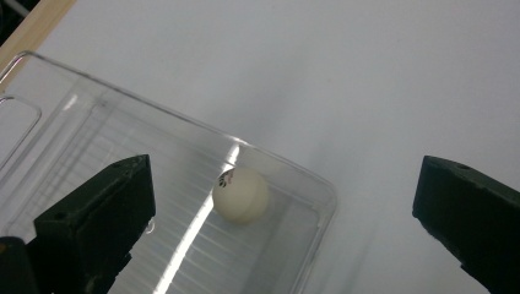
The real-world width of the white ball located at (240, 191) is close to 0.040 meters.
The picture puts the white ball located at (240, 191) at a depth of 0.178 meters.
